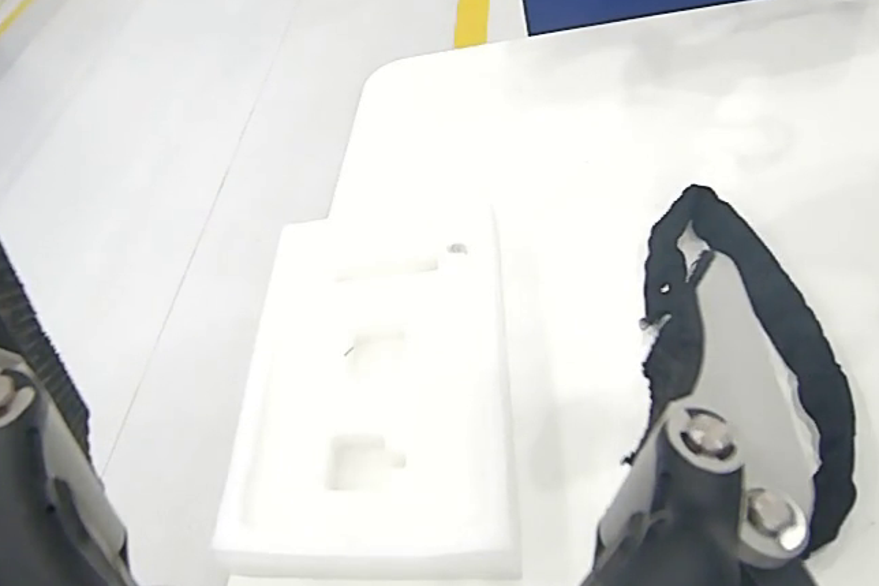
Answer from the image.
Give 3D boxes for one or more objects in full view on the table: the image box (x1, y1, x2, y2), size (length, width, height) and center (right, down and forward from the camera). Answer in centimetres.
white foam tray: [213, 206, 520, 579], [29.7, 19.8, 4.5], [-4.7, 6.2, 51.8] cm

